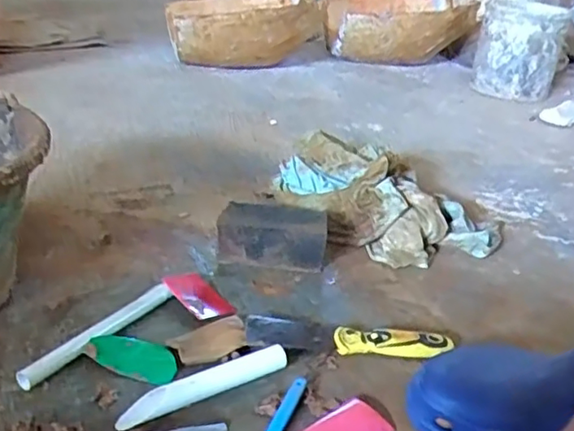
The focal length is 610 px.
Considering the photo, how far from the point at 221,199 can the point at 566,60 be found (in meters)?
1.002

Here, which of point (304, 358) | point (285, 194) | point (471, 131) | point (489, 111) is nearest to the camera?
point (304, 358)

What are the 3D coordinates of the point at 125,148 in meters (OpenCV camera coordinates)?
(-0.248, -0.103, 0.931)

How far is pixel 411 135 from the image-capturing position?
104.9 centimetres

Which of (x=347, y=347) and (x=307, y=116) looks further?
(x=307, y=116)

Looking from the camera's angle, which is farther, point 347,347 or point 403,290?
point 403,290

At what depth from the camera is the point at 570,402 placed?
1.435 feet

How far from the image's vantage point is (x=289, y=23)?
4.052ft

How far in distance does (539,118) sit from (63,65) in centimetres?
105.4

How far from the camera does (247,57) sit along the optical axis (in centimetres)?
131.9

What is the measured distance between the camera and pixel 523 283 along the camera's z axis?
686 millimetres

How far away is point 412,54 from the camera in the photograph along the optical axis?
1.382m

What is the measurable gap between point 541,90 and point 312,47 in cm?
49.7

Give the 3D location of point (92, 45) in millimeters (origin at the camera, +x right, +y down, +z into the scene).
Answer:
(-478, -418, 1490)

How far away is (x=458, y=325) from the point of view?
0.606m

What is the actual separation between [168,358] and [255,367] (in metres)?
0.081

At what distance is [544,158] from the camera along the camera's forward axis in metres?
1.009

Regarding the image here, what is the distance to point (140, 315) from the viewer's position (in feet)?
1.880

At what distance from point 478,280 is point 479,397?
0.786 feet

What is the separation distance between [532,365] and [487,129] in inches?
26.40

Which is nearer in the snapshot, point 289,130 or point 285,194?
point 285,194

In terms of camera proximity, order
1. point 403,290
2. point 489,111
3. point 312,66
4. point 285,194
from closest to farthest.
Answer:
point 403,290 → point 285,194 → point 489,111 → point 312,66

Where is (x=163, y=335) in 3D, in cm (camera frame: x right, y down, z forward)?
(-11.5, 11.1, 56.3)
